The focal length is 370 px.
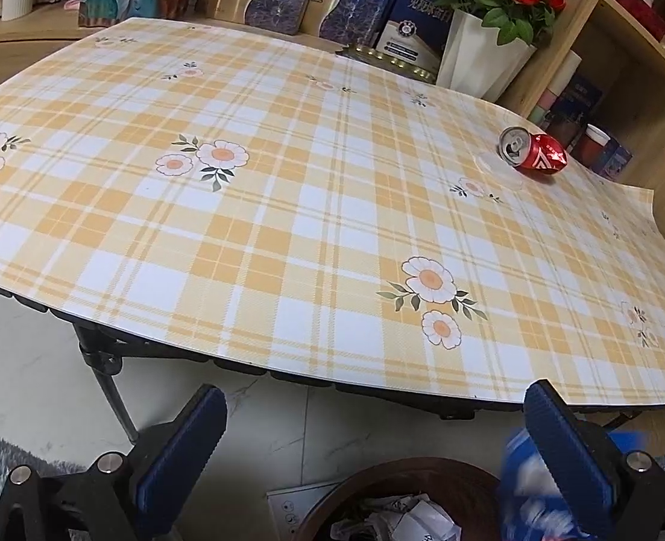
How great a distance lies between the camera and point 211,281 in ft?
0.59

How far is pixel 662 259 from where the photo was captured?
490 millimetres

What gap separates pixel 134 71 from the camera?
0.32m

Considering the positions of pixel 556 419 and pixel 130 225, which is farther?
pixel 130 225

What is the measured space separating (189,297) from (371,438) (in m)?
0.58

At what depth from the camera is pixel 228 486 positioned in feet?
1.69

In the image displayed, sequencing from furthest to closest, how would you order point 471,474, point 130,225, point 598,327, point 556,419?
point 471,474, point 598,327, point 130,225, point 556,419

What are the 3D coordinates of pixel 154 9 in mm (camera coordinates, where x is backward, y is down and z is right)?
(-504, -481, -347)

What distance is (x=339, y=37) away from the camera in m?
0.72

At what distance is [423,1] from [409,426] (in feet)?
3.08

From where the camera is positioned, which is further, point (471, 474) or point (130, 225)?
point (471, 474)

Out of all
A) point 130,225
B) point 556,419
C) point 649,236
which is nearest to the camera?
point 556,419

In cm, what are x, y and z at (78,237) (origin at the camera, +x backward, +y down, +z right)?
(-17.0, -1.8, -14.1)

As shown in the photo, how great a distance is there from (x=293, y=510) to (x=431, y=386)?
1.410ft

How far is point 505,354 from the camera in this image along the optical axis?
20.8 cm

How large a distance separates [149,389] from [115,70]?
20.04 inches

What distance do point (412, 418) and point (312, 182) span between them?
59.4 cm

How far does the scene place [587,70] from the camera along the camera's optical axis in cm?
76.5

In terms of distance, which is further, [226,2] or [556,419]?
[226,2]

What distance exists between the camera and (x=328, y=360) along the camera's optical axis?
0.17 m

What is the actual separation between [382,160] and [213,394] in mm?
271

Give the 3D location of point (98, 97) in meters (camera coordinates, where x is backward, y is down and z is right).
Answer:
(-0.266, -0.159, -0.221)

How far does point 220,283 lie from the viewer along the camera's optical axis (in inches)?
7.17
